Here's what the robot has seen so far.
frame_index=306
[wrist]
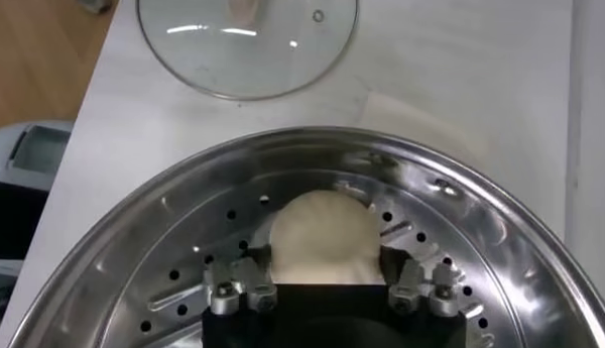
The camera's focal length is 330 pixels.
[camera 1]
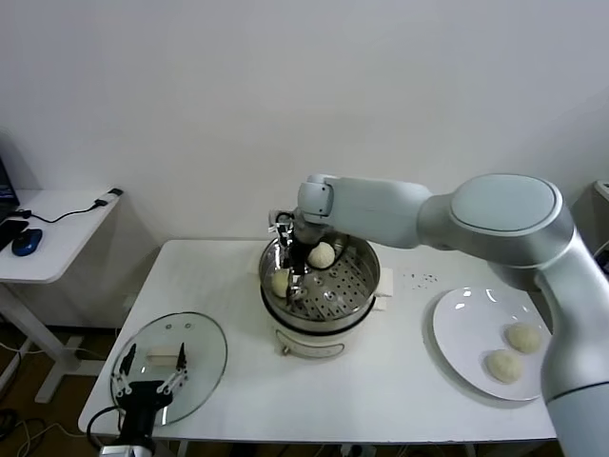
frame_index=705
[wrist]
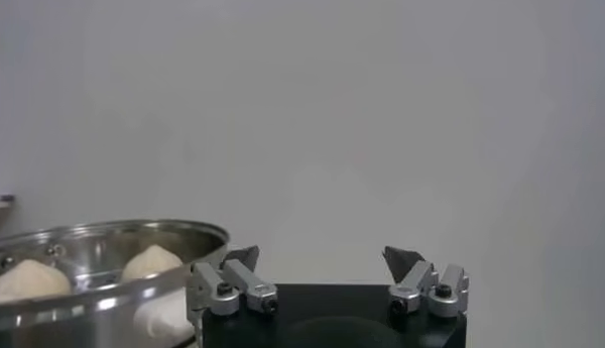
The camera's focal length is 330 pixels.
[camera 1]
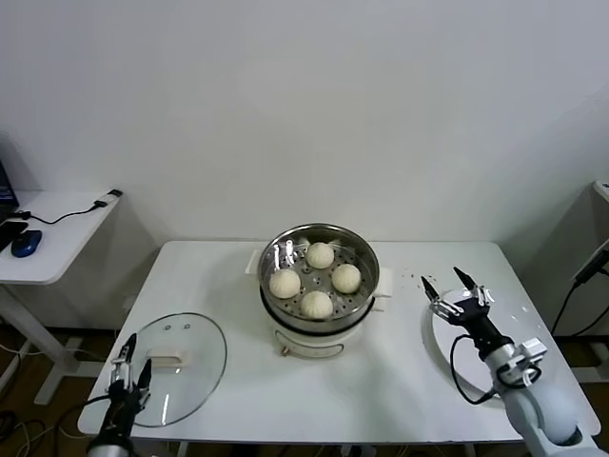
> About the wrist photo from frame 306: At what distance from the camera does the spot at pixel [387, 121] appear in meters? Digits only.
0.40
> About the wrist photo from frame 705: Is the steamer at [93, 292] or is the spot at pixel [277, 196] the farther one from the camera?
spot at pixel [277, 196]
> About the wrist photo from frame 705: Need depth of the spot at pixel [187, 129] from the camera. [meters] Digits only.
0.66
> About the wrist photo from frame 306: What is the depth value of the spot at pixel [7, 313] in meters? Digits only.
0.35
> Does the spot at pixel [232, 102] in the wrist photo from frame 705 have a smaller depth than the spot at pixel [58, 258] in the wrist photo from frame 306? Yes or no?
No
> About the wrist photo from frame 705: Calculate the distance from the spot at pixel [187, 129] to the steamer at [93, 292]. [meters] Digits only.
0.47
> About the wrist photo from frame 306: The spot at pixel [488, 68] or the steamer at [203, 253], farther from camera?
spot at pixel [488, 68]
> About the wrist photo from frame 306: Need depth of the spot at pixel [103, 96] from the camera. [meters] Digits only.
0.40
